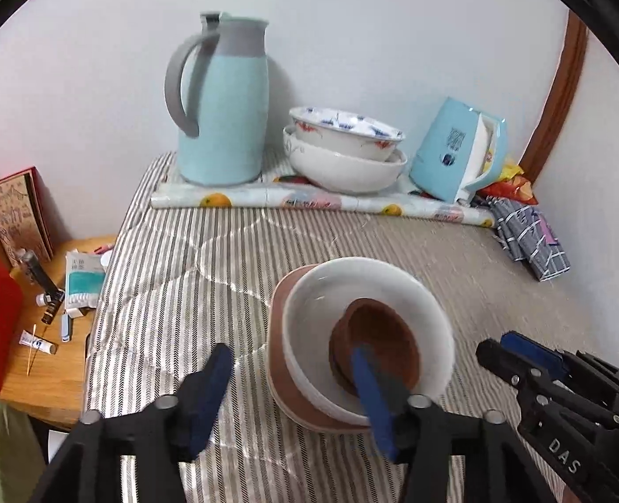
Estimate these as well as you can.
> For this image, determine the depth of pixel 255,176. I need it in inches. Just the number.
15.3
> Work out how far pixel 316,275 is from the camera's viewpoint. I need it in inches. Just the number.
7.2
> the depth at pixel 229,279? I need it in inches. Just the number.
10.2
